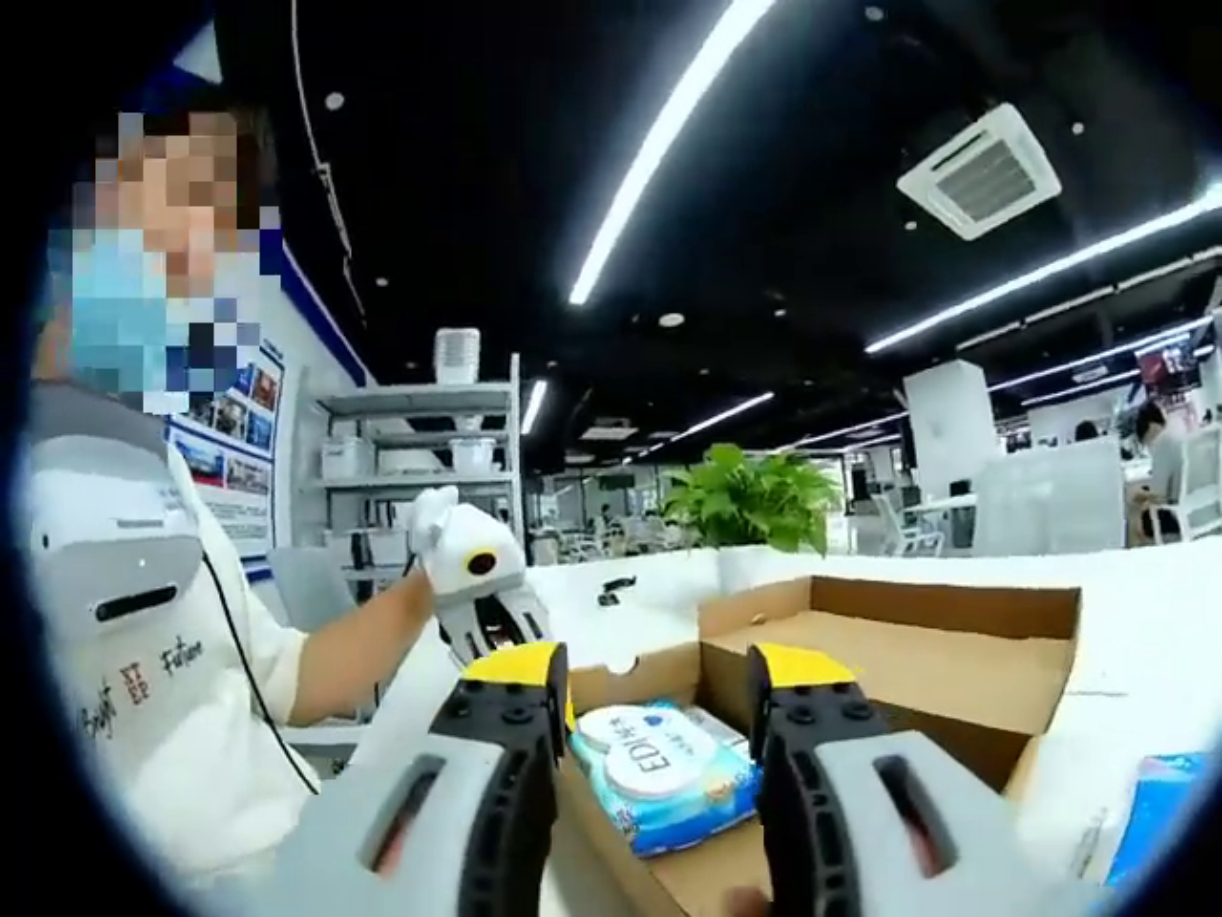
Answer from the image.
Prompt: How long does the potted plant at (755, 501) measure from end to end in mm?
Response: close to 348 mm

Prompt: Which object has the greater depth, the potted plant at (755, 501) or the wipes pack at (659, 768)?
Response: That would be the potted plant.

